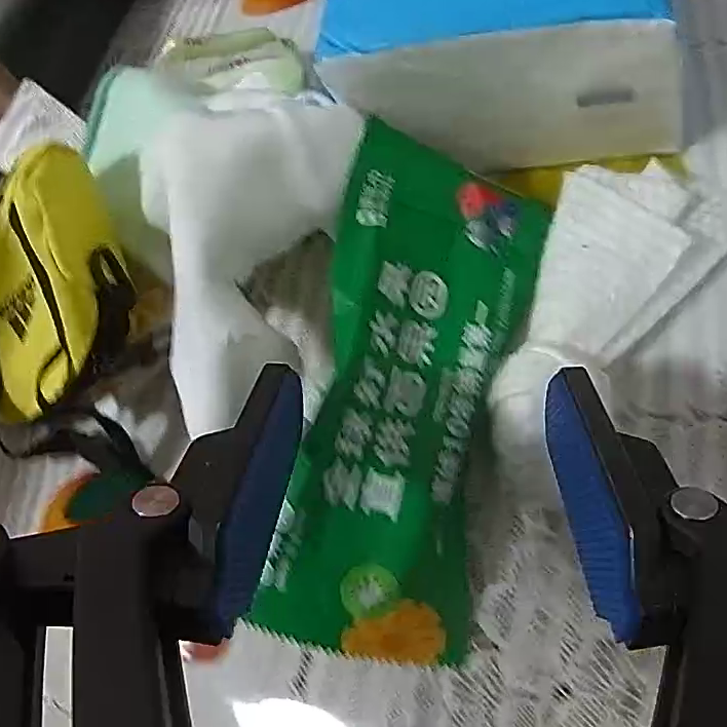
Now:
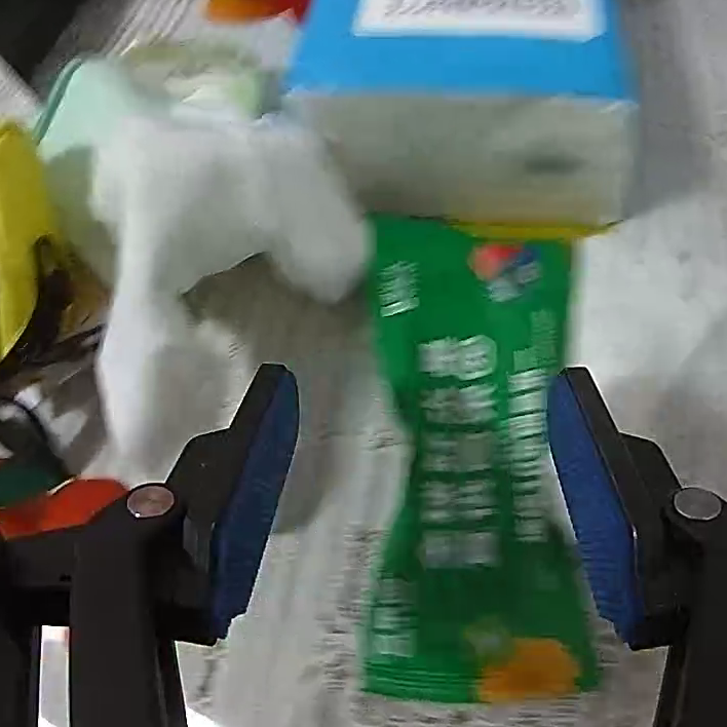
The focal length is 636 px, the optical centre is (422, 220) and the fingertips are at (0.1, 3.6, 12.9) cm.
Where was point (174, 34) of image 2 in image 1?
[213, 32]
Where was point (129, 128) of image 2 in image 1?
[169, 127]
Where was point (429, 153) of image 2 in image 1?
[474, 103]
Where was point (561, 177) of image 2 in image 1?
[614, 108]
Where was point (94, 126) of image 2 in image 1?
[137, 132]
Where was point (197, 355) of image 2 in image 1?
[273, 343]
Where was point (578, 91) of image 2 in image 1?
[613, 16]
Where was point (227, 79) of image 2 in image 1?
[268, 65]
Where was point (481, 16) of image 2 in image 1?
out of view
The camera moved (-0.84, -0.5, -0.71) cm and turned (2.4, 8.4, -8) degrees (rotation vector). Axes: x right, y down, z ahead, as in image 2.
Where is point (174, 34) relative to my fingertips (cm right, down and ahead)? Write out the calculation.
Same point in image 1: (213, 32)
Lens distortion: too large to triangulate
Estimated depth ≈ 27.0 cm
Right of the camera ≈ -11.5 cm
Down from the camera ≈ -8.6 cm
Offset = (right, down, depth) - fingertips = (-11.5, -8.6, 27.0) - (0.1, 3.6, 12.9) = (-11.6, -12.2, 14.1) cm
Between the fingers? no
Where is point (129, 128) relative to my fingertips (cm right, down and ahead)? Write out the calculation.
Same point in image 1: (169, 127)
Lens distortion: too large to triangulate
Estimated depth ≈ 15.3 cm
Right of the camera ≈ -7.7 cm
Down from the camera ≈ -2.4 cm
Offset = (right, down, depth) - fingertips = (-7.7, -2.4, 15.3) - (0.1, 3.6, 12.9) = (-7.8, -6.0, 2.4) cm
Between the fingers? no
